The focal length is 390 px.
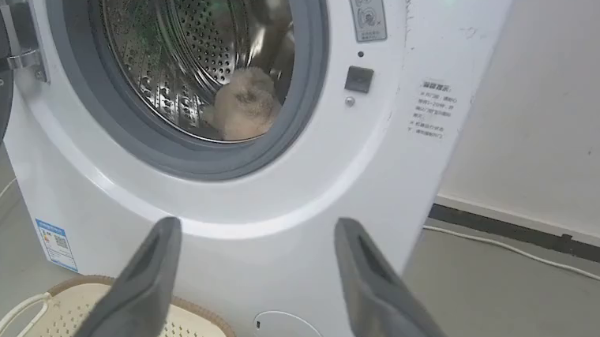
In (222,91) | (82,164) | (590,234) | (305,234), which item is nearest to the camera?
(305,234)

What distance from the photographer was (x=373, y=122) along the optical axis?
0.392 meters

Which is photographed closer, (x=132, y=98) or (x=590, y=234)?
(x=132, y=98)

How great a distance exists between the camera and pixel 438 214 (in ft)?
3.269

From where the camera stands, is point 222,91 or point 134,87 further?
point 222,91

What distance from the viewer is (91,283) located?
0.524 metres

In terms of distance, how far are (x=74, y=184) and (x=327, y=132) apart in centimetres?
39.5

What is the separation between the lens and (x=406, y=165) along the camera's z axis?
0.382m

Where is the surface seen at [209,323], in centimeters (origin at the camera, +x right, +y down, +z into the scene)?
(-12.5, 21.5, 50.8)

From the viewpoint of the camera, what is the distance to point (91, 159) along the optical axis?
53.3 centimetres

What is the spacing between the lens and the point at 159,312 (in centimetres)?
8.3

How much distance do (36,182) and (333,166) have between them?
1.587ft

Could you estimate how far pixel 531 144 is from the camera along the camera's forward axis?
0.872 meters

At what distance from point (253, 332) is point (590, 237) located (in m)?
0.792

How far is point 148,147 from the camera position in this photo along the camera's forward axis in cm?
49.6

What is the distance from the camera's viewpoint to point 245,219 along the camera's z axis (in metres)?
0.496

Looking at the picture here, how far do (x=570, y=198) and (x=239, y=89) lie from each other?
0.765 meters

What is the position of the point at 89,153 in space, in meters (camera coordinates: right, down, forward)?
(-0.305, -0.024, 0.530)

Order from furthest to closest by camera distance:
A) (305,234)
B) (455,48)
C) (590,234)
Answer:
(590,234) → (305,234) → (455,48)

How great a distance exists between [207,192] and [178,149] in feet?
0.253

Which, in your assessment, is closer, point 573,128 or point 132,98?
point 132,98

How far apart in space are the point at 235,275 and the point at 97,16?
15.34 inches

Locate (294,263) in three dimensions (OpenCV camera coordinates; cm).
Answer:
(-0.8, 12.1, 48.7)
